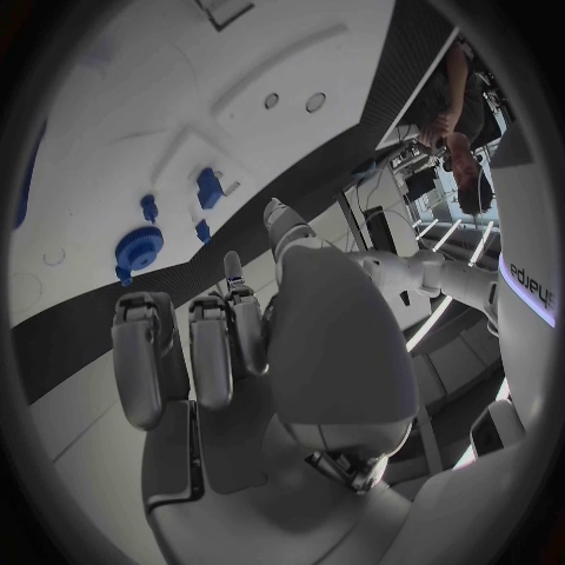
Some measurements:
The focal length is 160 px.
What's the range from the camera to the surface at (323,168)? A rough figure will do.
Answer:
roughly 325 mm
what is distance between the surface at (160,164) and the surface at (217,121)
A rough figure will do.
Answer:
roughly 52 mm
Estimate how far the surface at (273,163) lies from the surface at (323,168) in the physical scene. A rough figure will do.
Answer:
roughly 192 mm
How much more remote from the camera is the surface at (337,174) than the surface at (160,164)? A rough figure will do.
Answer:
roughly 339 mm
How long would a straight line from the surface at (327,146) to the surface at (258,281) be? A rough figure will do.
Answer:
roughly 1344 mm
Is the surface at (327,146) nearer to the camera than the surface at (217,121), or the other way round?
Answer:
the surface at (217,121)
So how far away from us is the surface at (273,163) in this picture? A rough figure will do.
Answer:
roughly 191 mm
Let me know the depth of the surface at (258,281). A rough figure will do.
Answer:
roughly 1535 mm
